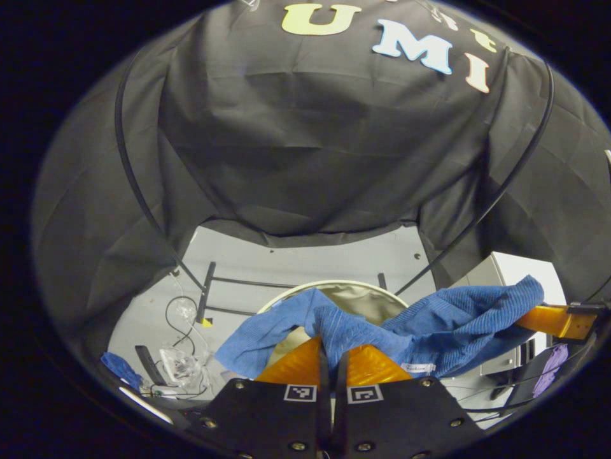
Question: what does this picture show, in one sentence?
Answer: A wide-angle gripper view of blue cloth being held in front of a round pale container, with a black cloth backdrop behind.

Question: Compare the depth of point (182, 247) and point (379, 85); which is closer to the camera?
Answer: Point (379, 85).

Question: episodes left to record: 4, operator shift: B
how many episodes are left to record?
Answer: 4 episodes

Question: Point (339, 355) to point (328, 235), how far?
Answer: 1097 mm.

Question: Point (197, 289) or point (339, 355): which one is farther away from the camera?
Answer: Point (197, 289).

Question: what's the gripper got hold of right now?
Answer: It's holding a piece of blue ribbed fabric.

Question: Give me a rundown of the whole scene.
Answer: A gripper with orange fingers is at the bottom of a fisheye view, with blue ribbed fabric stretched out at its fingertips and another orange finger at the right. Behind the fabric are a round pale container, a white boxy object and some clutter on a light surface. Dark cloth hangs at the back with colourful letters near the top.

